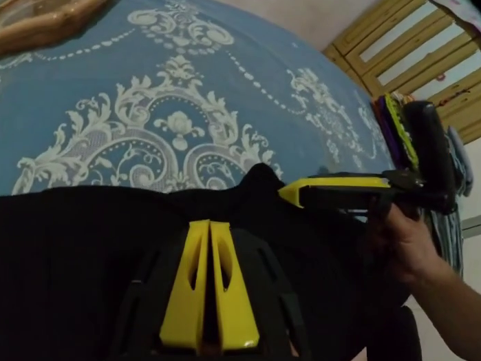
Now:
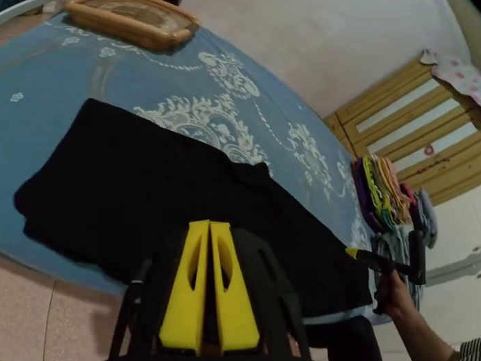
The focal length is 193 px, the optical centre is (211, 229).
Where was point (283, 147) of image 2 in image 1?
[289, 111]
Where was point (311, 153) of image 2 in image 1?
[327, 107]
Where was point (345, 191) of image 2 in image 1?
[375, 147]
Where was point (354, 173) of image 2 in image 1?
[377, 117]
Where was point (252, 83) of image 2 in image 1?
[220, 28]
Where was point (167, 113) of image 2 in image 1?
[70, 141]
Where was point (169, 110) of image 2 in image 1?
[74, 133]
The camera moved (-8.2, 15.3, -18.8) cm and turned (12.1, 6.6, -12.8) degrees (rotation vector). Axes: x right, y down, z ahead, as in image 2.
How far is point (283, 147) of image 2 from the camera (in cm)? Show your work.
Same point in image 1: (289, 111)
Lens distortion: too large to triangulate
Estimated depth ≈ 62.7 cm
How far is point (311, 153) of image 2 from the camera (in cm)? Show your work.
Same point in image 1: (327, 107)
Lens distortion: too large to triangulate
Estimated depth ≈ 75.5 cm
